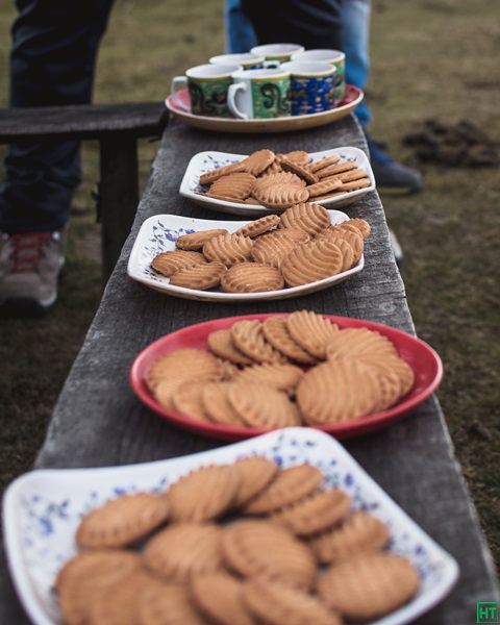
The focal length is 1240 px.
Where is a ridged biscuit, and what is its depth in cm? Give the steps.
Pixel: (369, 585)
Opposite edges: (319, 594), (418, 576)
Span in the image = √((418 − 319)² + (594 − 576)²) = 101 px
True span ≈ 6.3 cm
Distance from the camera = focal length × true span ÷ span in the image = 1240 × 6.3 ÷ 101 = 77.3 cm
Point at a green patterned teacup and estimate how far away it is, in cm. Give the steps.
Pixel: (206, 89)
Opposite edges: (176, 103), (241, 67)
Span in the image = √((241 − 176)² + (103 − 67)²) = 74 px
True span ≈ 8.7 cm
Distance from the camera = focal length × true span ÷ span in the image = 1240 × 8.7 ÷ 74 = 145.8 cm
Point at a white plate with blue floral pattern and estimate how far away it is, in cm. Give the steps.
Pixel: (179, 225)
Opposite edges: (131, 250), (358, 271)
Span in the image = √((358 − 131)² + (271 − 250)²) = 228 px
True span ≈ 20.9 cm
Distance from the camera = focal length × true span ÷ span in the image = 1240 × 20.9 ÷ 228 = 113.7 cm
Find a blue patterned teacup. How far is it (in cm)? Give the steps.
Pixel: (310, 86)
Opposite edges: (300, 60), (320, 111)
Span in the image = √((320 − 300)² + (111 − 60)²) = 55 px
True span ≈ 6.4 cm
Distance from the camera = focal length × true span ÷ span in the image = 1240 × 6.4 ÷ 55 = 144.3 cm
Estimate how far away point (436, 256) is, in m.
1.961
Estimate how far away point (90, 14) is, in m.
1.703
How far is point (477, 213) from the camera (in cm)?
212.4
